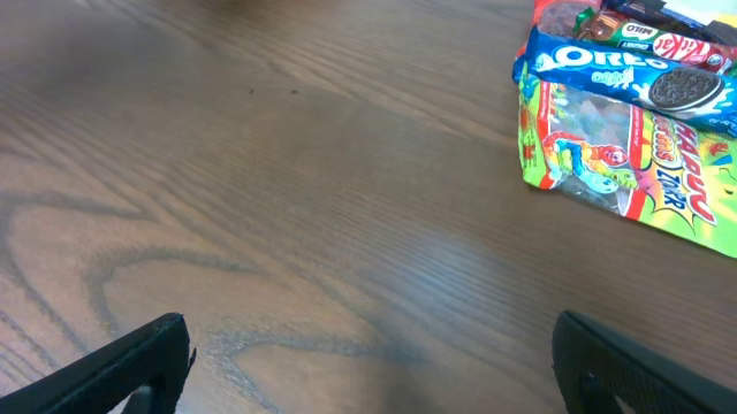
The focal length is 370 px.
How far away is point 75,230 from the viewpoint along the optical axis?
23.9cm

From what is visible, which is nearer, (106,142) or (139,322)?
(139,322)

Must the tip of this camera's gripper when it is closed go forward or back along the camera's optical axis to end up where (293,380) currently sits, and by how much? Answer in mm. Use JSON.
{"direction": "forward", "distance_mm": 96}

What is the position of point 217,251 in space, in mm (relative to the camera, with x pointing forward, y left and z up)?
(235, 93, -29)

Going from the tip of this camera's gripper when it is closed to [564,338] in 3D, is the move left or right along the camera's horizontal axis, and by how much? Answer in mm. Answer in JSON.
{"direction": "right", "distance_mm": 49}

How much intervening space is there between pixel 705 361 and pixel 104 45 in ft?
1.771

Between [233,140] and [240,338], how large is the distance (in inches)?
6.25

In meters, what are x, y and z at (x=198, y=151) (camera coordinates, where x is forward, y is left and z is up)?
(0.287, 0.128, 0.042)

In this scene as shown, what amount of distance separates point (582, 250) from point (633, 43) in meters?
0.207

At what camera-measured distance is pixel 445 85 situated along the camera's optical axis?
351 millimetres

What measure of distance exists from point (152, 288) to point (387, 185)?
164 mm

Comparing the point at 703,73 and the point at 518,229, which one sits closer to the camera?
the point at 518,229

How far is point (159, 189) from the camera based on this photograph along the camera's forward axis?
26.3 centimetres

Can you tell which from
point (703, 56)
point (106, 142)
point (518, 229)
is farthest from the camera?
point (703, 56)

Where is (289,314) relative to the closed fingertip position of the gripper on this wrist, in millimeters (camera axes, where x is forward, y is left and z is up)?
(118, 43, -27)

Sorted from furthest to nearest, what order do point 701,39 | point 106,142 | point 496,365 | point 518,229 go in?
point 701,39
point 106,142
point 518,229
point 496,365

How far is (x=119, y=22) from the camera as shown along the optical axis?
398 mm

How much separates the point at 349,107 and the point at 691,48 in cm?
29.5

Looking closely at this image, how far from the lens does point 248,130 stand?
0.995 ft

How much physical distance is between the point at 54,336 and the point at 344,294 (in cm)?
15.8

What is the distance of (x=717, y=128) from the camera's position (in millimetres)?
295

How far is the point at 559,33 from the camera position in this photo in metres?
0.350

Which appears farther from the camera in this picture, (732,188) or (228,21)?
(228,21)

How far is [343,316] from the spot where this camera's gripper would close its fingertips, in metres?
0.122

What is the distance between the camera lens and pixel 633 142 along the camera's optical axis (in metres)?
0.279

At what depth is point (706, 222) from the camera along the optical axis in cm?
24.9

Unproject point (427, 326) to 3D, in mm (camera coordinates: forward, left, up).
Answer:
(211, -35, -68)
